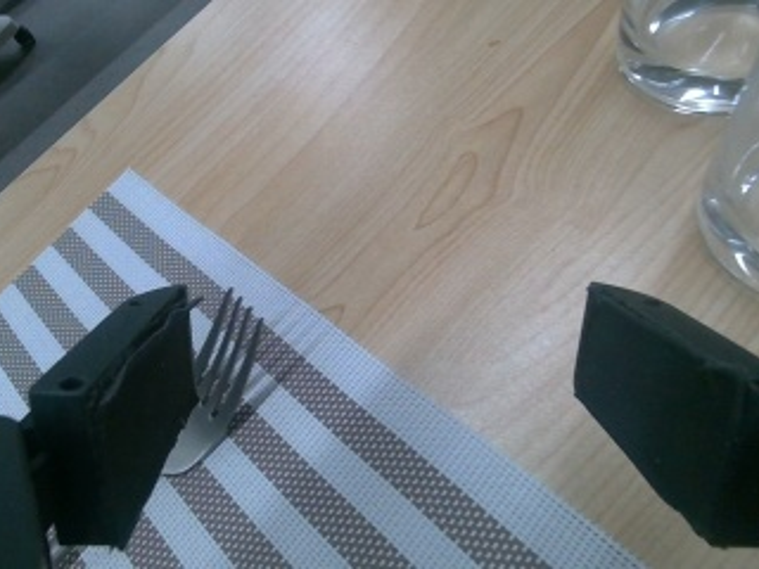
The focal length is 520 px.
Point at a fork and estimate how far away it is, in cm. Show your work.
Location: (224, 366)
Edges: (189, 467), (241, 310)
Span in the image = sqrt((241 - 189)^2 + (467 - 310)^2) = 165 px
Real span: about 5.4 cm
Depth = focal length * real span / span in the image = 520 * 5.4 / 165 = 17.0 cm
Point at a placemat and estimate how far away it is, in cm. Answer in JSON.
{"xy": [349, 480], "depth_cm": 14.5}
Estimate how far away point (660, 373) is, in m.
0.08
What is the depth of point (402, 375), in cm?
15.5
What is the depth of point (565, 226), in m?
0.16
